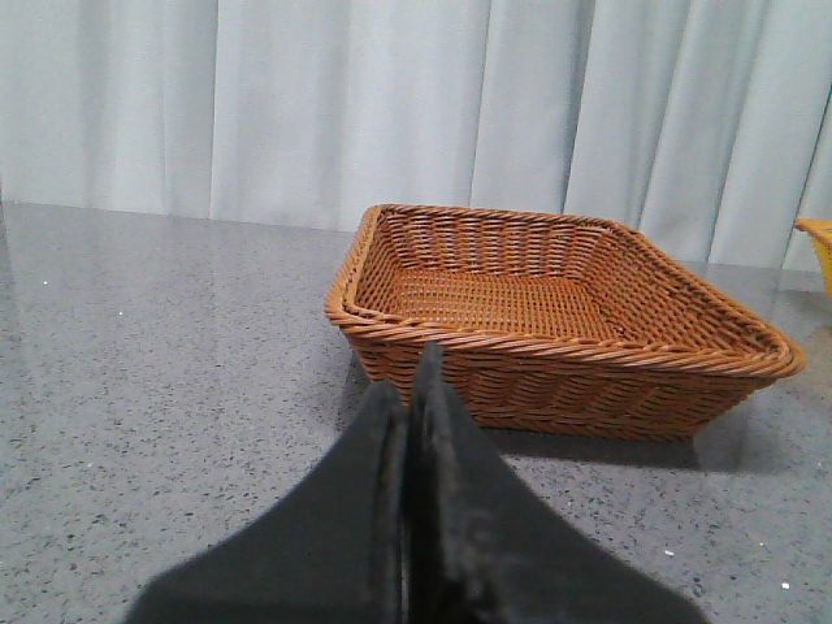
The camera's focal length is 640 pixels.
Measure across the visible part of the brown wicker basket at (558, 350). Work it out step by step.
True size ≈ 23.9 cm
Edges: (325, 306), (794, 342)
Size in the image = √((794 - 325)² + (342 - 306)²) = 470 px
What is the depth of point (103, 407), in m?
0.338
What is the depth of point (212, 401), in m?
0.354
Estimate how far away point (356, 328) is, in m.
0.298
